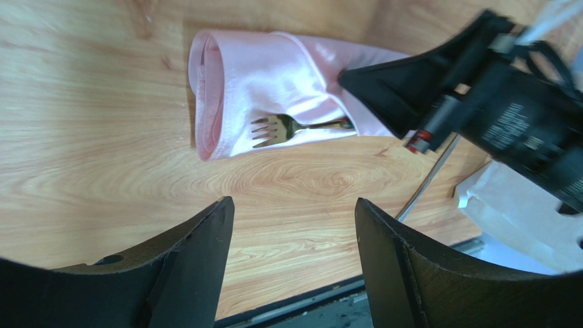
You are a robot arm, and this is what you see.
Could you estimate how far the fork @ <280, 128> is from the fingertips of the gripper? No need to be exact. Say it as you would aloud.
Four inches

